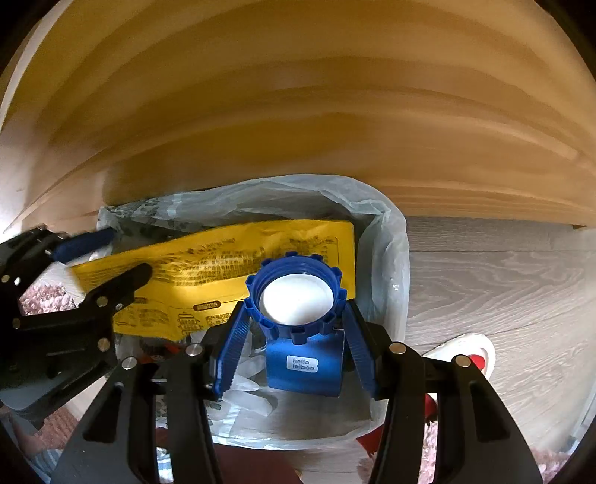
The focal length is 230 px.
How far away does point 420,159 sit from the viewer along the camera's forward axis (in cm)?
12.2

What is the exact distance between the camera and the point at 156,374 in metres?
0.061

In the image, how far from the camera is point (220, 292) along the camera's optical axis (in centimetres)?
17.0

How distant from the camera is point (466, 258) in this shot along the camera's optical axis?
266 millimetres

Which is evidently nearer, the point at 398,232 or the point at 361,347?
the point at 361,347

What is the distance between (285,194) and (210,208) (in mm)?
60

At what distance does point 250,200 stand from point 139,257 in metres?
0.097

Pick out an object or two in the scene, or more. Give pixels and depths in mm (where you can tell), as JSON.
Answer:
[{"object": "white slipper", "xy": [465, 350]}, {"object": "blue jar", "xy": [304, 324], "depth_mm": 109}, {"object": "grey floor", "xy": [495, 282]}, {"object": "yellow bag", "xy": [223, 260], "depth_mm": 168}, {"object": "bin", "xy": [391, 231], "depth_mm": 144}]

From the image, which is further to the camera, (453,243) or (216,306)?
(453,243)

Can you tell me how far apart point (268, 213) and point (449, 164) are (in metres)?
0.140

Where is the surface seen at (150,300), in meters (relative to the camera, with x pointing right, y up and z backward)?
(-0.120, -0.044, -0.156)

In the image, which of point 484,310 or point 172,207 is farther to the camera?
point 484,310

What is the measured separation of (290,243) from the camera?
0.167 metres

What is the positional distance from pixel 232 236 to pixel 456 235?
0.971 feet

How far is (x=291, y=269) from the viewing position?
0.404 ft

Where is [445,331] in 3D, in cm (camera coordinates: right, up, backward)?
(20.6, -11.8, -25.5)

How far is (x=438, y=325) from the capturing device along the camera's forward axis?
0.848ft

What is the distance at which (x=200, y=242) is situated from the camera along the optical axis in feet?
0.534
